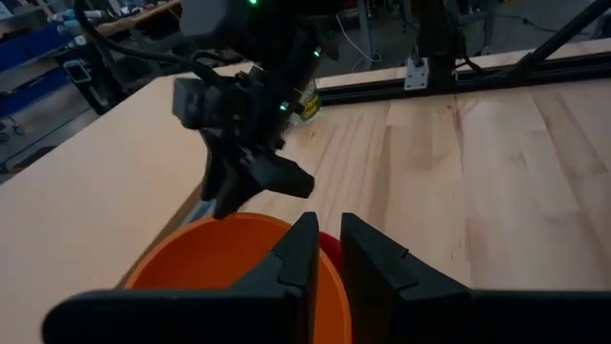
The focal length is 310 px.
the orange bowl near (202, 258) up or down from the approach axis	down
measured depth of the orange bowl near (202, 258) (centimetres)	35
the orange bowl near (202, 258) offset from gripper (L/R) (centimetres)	13 left
